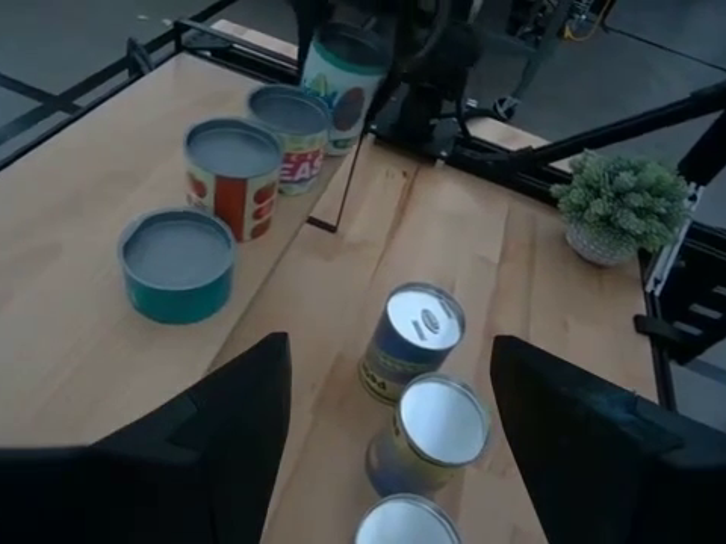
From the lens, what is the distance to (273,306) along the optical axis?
1.604 ft

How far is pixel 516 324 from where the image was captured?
551 millimetres

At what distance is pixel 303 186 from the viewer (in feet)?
1.248

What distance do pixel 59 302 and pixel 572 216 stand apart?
0.557 metres

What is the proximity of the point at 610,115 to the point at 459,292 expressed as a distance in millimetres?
2853

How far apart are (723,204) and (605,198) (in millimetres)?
2511

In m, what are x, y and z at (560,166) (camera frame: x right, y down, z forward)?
(0.292, -0.156, 0.729)

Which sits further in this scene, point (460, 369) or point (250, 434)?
point (460, 369)

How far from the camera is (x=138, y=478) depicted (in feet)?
0.138

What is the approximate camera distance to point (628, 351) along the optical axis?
1.849 ft

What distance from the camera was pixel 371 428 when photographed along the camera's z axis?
16.84 inches

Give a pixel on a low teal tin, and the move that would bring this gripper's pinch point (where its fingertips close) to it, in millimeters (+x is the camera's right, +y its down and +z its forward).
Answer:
(177, 265), offset (-115, -24, 169)

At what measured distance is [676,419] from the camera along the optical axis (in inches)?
2.72

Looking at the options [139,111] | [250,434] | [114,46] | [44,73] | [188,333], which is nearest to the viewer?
[250,434]

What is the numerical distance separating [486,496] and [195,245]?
0.314 m

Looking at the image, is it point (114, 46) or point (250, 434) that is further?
point (114, 46)

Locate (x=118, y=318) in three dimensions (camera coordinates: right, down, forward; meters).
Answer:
(-0.140, 0.026, 0.276)

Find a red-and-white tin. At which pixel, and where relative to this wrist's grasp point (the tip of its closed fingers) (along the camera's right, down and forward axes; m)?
[232, 174], offset (-0.089, -0.080, 0.190)

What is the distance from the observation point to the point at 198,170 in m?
0.303
